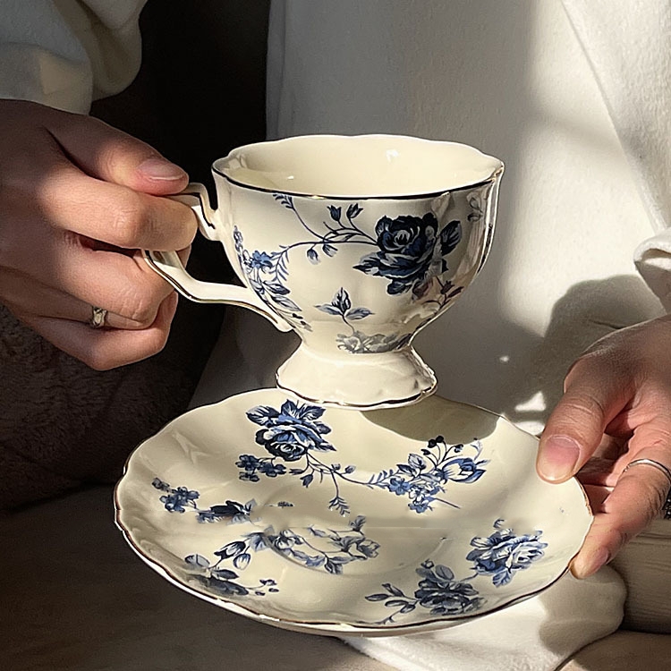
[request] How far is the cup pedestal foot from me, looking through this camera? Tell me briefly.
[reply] Approximately 20.8 inches.
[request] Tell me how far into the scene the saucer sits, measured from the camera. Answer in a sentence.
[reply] Its depth is about 22.1 inches.
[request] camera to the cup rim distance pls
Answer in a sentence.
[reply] It's about 21.1 inches away.
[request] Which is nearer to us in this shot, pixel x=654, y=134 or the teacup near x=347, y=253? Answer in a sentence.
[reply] The teacup near x=347, y=253 is closest.
